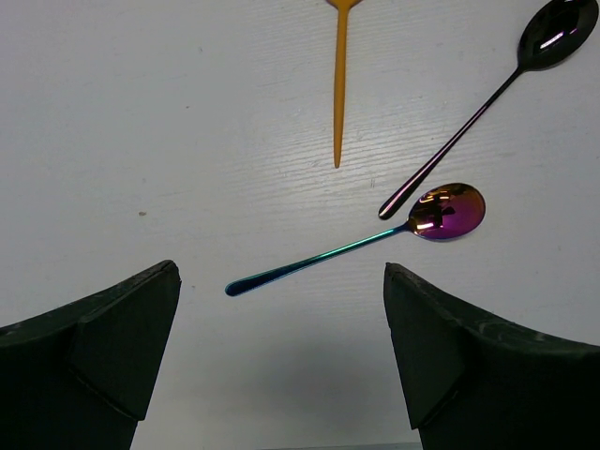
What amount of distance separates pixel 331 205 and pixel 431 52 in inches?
5.70

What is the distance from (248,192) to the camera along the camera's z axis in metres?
0.310

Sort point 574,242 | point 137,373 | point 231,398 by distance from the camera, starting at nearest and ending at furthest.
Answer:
point 137,373
point 574,242
point 231,398

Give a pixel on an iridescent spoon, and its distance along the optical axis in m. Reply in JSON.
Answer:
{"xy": [361, 246], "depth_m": 0.293}

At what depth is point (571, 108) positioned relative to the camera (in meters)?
0.271

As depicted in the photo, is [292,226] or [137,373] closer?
[137,373]

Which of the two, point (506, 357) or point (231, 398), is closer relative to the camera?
point (506, 357)

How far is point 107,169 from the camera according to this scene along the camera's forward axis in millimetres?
333

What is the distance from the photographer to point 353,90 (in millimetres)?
299

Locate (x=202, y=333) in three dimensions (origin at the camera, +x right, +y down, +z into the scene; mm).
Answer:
(-76, 89, 312)

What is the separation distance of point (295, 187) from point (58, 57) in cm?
26.4

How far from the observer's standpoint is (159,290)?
0.128 metres

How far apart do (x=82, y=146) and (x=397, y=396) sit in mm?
350

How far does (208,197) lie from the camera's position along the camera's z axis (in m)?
0.316

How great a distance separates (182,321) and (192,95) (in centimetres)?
19.7

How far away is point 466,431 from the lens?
0.257 ft

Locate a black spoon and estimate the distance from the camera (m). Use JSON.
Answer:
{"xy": [464, 127], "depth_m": 0.282}

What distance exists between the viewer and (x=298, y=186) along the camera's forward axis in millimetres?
303

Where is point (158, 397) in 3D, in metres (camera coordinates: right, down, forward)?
(-0.116, 0.147, 0.317)
